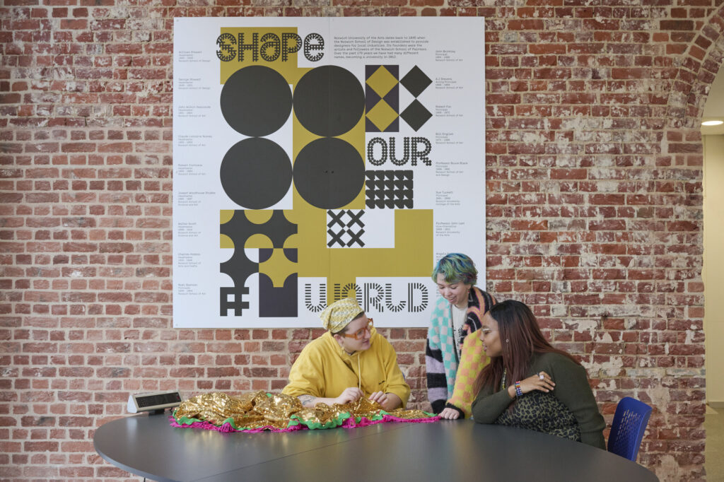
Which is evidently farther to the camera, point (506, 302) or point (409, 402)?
point (409, 402)

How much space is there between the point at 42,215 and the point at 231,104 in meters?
1.53

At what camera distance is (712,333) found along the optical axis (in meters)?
7.39

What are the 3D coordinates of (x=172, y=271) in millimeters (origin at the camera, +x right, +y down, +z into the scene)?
(-1310, 212, 4406)

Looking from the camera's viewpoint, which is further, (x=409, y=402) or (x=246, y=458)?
(x=409, y=402)

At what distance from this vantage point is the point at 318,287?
14.3 feet

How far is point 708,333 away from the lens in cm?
739

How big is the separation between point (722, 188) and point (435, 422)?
6218 millimetres

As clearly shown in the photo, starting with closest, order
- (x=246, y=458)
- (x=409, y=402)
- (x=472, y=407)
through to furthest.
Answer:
(x=246, y=458), (x=472, y=407), (x=409, y=402)

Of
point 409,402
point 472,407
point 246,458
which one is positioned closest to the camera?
point 246,458

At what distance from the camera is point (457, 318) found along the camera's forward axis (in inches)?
140

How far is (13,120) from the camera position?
4469 millimetres

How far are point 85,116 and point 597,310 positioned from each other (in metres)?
3.79

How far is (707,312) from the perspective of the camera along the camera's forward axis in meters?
7.42

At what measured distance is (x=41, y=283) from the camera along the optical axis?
4430 millimetres

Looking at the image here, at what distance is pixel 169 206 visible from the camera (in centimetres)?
443

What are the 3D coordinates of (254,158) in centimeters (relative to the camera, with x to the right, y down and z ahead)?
(-75, -57, 442)

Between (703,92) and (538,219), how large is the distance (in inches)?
57.1

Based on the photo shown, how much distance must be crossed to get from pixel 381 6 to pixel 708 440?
15.9ft

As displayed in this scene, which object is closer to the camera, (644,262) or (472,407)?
(472,407)

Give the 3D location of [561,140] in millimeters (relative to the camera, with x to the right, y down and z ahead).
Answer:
(1379, -691, 4410)

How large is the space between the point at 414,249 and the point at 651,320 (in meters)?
1.70

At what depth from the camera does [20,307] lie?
14.5ft
